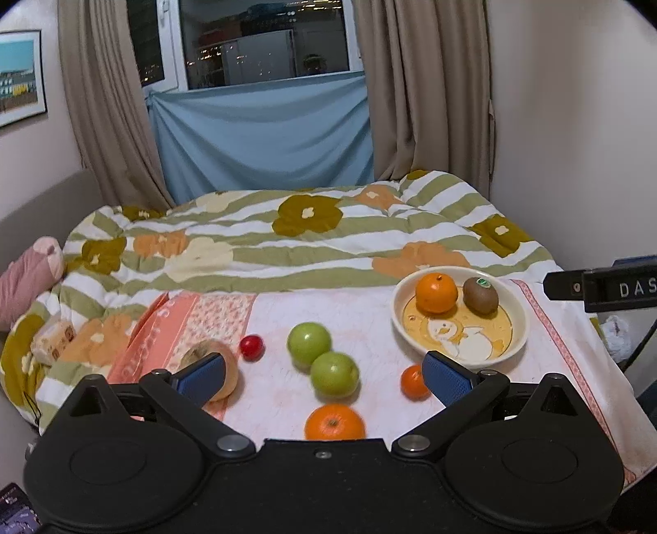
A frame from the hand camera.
Please determine how far apart the point at [91, 355] and the point at [457, 204] are.
A) 91.1 cm
B) 134.4 cm
C) 41.9 cm
D) 61.8 cm
-> B)
Depth check: which is nearer the camera, the point at [394, 234] or the point at [439, 116]?
A) the point at [394, 234]
B) the point at [439, 116]
-> A)
How far back from the lens is the point at [90, 381]?
A) 16.2 cm
B) 7.7 cm
C) 11.1 cm
-> B)
